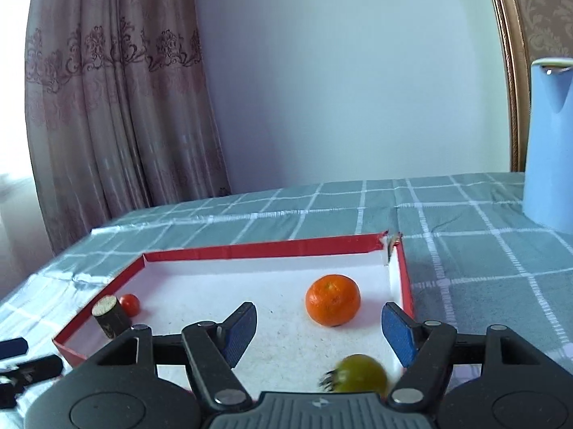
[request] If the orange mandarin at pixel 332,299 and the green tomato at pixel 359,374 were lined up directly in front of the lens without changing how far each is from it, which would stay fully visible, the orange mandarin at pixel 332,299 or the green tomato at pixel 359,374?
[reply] The green tomato.
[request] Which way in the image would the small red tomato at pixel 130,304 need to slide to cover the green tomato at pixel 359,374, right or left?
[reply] Right.
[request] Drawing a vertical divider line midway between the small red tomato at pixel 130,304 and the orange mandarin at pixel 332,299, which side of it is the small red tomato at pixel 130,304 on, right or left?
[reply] Left.
